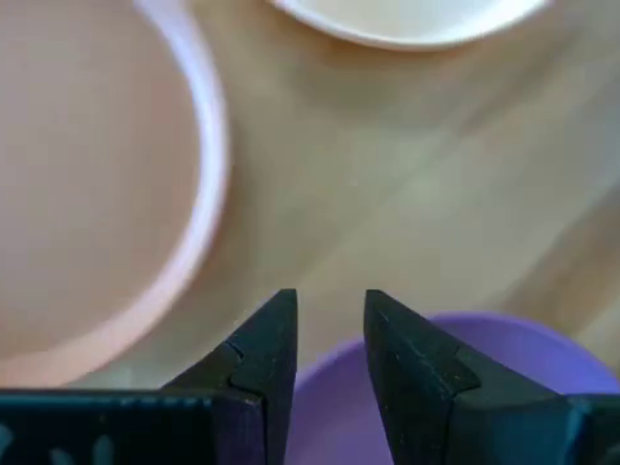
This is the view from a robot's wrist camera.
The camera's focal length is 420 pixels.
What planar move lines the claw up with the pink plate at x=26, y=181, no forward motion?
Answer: Left: 118 mm / up: 20 mm.
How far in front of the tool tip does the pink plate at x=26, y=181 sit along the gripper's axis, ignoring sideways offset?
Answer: Roughly 64 mm.
